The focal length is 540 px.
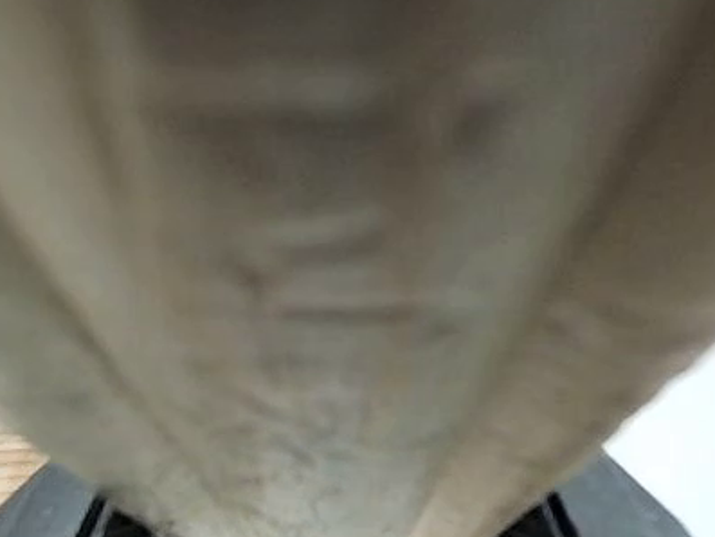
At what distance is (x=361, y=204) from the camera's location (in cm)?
3.7

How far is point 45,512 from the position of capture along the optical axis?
5.8 centimetres

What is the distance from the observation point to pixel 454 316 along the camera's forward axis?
0.043 m

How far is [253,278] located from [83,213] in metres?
0.012

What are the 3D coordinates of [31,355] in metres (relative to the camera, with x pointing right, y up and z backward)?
(-0.028, -0.007, -0.044)

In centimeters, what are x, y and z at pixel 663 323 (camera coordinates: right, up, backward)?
(2.4, -0.4, -4.5)

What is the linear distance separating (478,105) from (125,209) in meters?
0.024

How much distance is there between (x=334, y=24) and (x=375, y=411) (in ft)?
0.106

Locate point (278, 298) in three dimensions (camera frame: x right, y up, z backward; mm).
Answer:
(-6, -2, -41)

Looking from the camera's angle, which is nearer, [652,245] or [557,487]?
[652,245]

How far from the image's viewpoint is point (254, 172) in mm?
36

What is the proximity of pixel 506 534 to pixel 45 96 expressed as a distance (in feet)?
0.225

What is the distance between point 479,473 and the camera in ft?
0.189

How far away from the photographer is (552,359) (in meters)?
0.047

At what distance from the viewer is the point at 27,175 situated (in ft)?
0.115

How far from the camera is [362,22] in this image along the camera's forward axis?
0.033 m

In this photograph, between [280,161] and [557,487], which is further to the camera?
[557,487]

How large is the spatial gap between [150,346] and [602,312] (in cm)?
3.6

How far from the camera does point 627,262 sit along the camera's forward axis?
0.042 meters

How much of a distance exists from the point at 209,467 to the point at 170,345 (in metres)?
0.019
